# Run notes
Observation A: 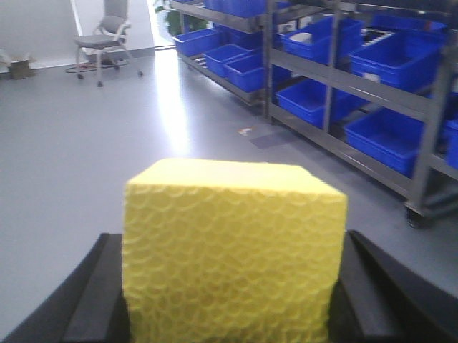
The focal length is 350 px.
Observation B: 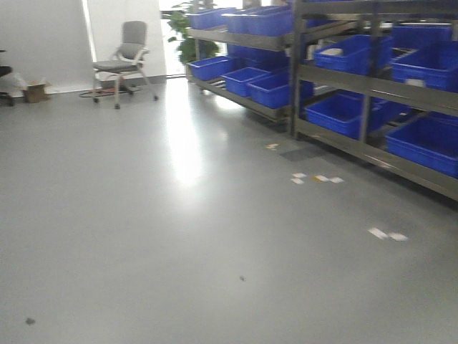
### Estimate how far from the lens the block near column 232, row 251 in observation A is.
Measured from the camera, the block near column 232, row 251 in observation A is 0.08 m away.

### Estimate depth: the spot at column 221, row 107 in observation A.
From where the picture was taken, the spot at column 221, row 107 in observation A is about 3.09 m away.

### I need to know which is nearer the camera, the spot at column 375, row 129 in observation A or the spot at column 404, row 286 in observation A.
Out of the spot at column 375, row 129 in observation A and the spot at column 404, row 286 in observation A, closest to the camera is the spot at column 404, row 286 in observation A.

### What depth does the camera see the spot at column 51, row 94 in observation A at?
The spot at column 51, row 94 in observation A sits 3.63 m from the camera.

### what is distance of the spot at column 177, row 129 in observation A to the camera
The spot at column 177, row 129 in observation A has a depth from the camera of 2.74 m.

